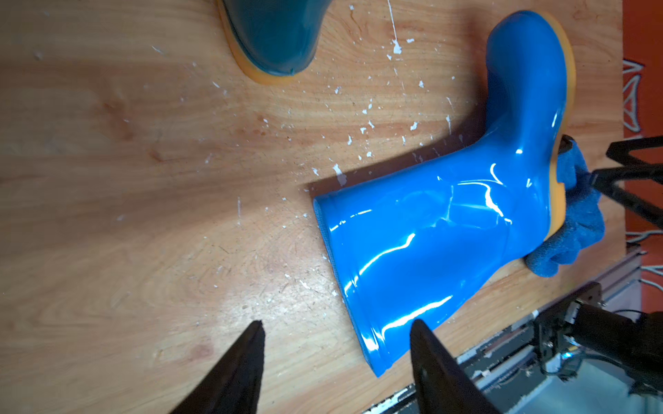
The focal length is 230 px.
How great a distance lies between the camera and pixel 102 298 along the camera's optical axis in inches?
6.13

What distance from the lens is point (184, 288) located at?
174 millimetres

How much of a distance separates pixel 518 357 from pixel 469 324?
0.131 meters

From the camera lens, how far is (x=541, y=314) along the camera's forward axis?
36.4 cm

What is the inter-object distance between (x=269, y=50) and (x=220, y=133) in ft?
0.238

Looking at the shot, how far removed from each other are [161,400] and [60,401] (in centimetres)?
5.5

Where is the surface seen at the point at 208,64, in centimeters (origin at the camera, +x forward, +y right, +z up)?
(17.4, -9.5, 9.6)

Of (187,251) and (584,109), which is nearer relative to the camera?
(187,251)

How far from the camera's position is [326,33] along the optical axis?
21.0 centimetres

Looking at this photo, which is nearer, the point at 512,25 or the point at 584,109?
the point at 512,25

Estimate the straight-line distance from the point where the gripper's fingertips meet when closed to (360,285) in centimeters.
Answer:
10.7

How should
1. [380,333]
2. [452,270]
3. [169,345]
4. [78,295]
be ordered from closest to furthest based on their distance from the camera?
1. [78,295]
2. [169,345]
3. [380,333]
4. [452,270]

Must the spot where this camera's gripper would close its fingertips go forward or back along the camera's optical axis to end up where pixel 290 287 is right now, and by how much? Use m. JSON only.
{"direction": "forward", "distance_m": 0.111}

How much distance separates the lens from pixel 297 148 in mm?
203

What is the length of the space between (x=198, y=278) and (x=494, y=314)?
1.188 feet

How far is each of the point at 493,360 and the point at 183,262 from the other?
402 mm

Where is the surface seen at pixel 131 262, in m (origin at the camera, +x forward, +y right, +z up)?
(0.161, -0.141, -0.040)

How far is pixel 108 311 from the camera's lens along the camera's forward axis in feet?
0.516

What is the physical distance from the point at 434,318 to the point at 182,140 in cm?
26.0

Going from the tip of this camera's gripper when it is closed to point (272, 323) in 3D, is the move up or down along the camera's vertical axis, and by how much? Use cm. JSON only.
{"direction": "down", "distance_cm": 4.9}

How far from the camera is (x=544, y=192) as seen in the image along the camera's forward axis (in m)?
0.249

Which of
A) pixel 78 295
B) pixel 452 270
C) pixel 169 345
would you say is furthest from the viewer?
pixel 452 270

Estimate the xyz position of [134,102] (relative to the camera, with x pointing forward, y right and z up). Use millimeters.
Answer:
(158, -137, 63)

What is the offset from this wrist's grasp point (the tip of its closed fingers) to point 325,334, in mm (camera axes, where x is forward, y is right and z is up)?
(125, -10, -69)

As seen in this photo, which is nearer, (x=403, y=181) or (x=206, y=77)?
(x=206, y=77)

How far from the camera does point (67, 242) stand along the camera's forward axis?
14.8 centimetres

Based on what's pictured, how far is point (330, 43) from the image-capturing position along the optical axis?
21.2 cm
